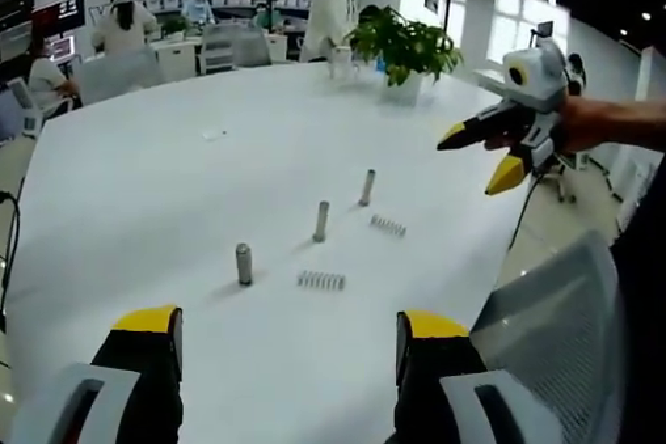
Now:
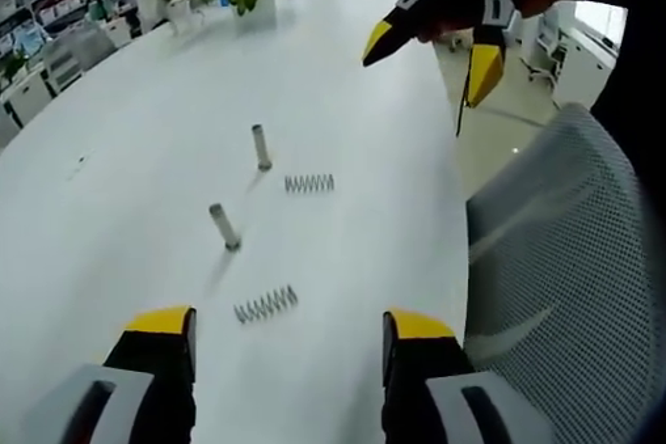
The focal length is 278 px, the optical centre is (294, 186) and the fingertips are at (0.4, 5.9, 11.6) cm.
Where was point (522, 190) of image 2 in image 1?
[534, 293]
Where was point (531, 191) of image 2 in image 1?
[540, 296]
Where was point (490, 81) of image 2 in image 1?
[508, 182]
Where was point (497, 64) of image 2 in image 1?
[517, 172]
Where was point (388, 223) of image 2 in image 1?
[429, 274]
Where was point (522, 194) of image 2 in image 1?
[533, 296]
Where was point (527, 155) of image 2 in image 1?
[546, 266]
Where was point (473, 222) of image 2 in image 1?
[490, 307]
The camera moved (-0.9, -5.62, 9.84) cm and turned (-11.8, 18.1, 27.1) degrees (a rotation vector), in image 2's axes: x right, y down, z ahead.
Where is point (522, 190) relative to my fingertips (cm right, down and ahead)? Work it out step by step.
In image 1: (534, 293)
Lens distortion: too large to triangulate
Depth ≈ 19.8 cm
Right of the camera ≈ 21.6 cm
Down from the camera ≈ 0.4 cm
Offset = (right, down, depth) - fingertips = (21.6, 0.4, 19.8) - (0.4, 5.9, 11.6) = (21.2, -5.5, 8.2) cm
Between the fingers? no
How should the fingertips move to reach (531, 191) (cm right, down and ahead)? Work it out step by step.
In image 1: (540, 296)
Lens distortion: too large to triangulate
Depth ≈ 18.8 cm
Right of the camera ≈ 22.0 cm
Down from the camera ≈ 0.5 cm
Offset = (right, down, depth) - fingertips = (22.0, 0.5, 18.8) - (0.4, 5.9, 11.6) = (21.6, -5.4, 7.2) cm
Between the fingers? no
